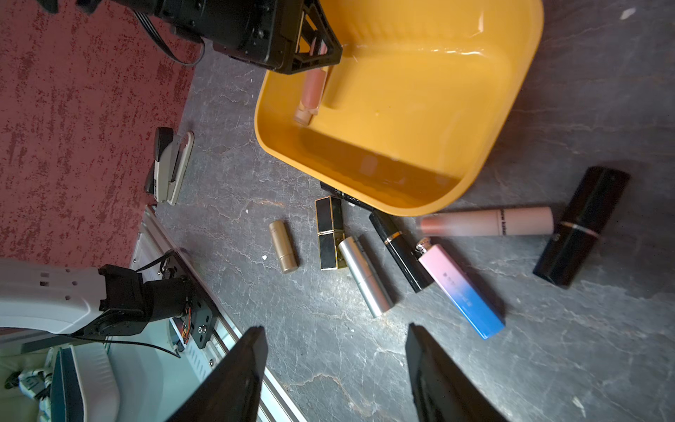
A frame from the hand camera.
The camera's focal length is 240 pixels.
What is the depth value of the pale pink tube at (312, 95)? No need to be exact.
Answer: 27 centimetres
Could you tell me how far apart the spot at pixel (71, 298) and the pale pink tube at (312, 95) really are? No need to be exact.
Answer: 37 centimetres
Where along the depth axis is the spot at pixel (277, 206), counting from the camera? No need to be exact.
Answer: 34 centimetres
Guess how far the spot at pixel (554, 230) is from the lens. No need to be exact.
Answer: 17 centimetres
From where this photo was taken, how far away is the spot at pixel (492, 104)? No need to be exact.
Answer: 20 centimetres
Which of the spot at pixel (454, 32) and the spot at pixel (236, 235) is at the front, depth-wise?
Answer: the spot at pixel (454, 32)
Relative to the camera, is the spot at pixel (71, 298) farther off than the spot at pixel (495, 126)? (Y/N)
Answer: Y
